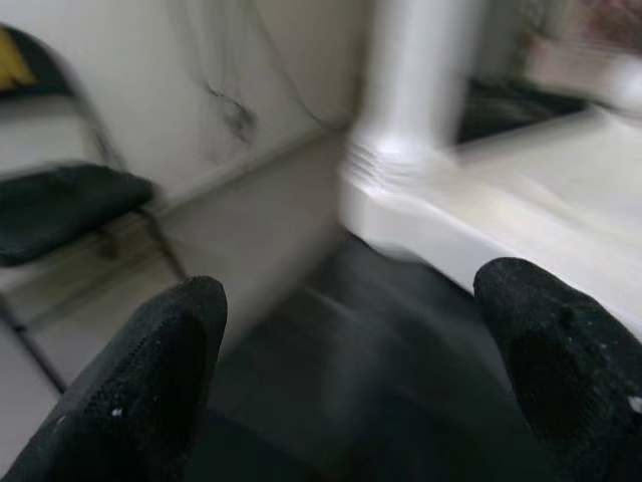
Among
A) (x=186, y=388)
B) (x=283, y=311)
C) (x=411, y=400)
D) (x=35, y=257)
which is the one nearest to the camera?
(x=186, y=388)

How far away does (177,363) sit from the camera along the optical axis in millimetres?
70

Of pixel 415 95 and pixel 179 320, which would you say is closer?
pixel 179 320

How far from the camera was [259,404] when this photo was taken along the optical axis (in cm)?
16.5

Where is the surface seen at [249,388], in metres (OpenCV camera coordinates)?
(-0.030, 0.064, 0.171)

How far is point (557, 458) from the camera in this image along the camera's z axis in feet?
0.227

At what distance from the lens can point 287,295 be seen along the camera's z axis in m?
0.221

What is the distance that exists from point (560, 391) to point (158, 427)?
0.217ft

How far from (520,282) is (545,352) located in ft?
0.063

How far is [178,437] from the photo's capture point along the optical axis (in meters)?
0.068

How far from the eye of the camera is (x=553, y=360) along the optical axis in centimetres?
6.9

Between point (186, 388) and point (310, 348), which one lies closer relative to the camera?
point (186, 388)

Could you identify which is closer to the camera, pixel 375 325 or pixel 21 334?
pixel 375 325

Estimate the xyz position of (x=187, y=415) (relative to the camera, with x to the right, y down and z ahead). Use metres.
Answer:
(-0.023, 0.031, 0.071)

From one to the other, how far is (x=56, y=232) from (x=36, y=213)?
88mm

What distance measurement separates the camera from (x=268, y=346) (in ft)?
0.626

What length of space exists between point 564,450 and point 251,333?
0.494 feet

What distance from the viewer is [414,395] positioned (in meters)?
0.171

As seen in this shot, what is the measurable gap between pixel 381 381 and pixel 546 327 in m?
0.116

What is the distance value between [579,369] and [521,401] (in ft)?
0.064

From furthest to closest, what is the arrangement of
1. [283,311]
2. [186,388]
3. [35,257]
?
[35,257]
[283,311]
[186,388]

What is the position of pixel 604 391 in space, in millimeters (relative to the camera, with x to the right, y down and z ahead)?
(43, 23, 61)

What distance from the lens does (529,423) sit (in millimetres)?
79
